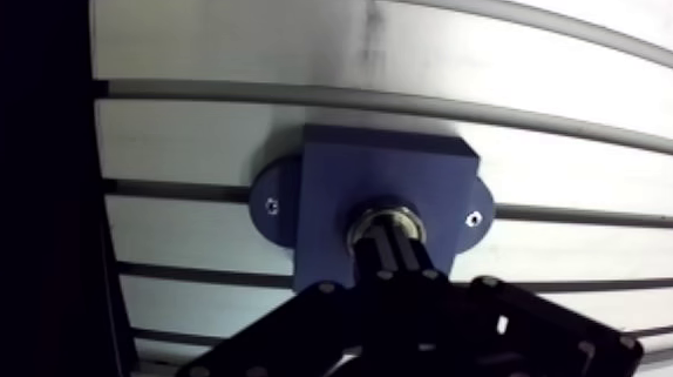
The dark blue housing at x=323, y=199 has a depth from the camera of 189 mm.
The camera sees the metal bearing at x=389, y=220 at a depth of 182 mm.
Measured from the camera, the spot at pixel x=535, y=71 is 194 mm away.
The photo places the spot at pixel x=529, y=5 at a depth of 180 mm.
